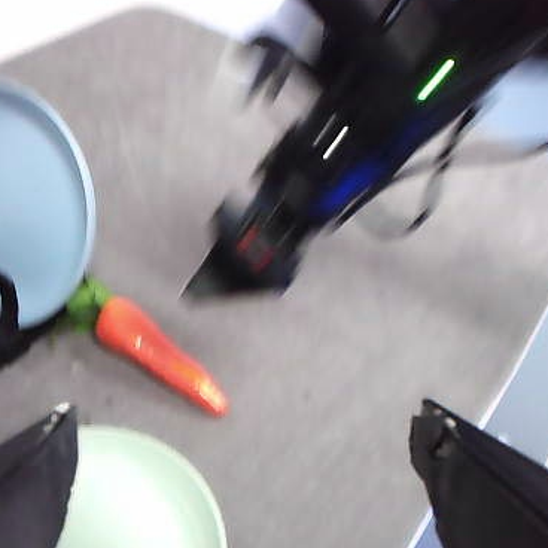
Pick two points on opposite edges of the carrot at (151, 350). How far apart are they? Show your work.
Actual size: about 3.6 cm
Edge pixels: (140, 367), (163, 332)
Size in the image = sqrt((163 - 140)^2 + (367 - 332)^2) = 42 px
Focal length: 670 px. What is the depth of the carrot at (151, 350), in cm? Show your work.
Distance = focal length * actual size / size in the image = 670 * 3.6 / 42 = 57.4 cm
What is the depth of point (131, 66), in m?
0.984
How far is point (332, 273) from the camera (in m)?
0.702
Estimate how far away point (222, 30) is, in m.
1.097
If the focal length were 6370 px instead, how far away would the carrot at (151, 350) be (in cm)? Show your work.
Distance = focal length * actual size / size in the image = 6370 * 3.6 / 42 = 546.0 cm
